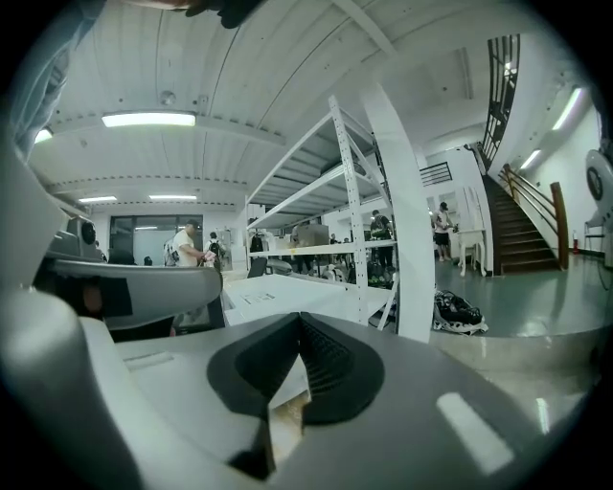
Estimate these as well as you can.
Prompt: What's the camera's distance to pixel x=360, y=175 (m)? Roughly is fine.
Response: 0.8 meters from the camera.

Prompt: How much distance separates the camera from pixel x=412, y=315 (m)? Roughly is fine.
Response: Approximately 0.8 meters.

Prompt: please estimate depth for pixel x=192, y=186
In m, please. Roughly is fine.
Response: I'd say 2.8 meters.

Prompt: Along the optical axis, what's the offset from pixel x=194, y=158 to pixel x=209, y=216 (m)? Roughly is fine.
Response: I'd say 2.3 meters.

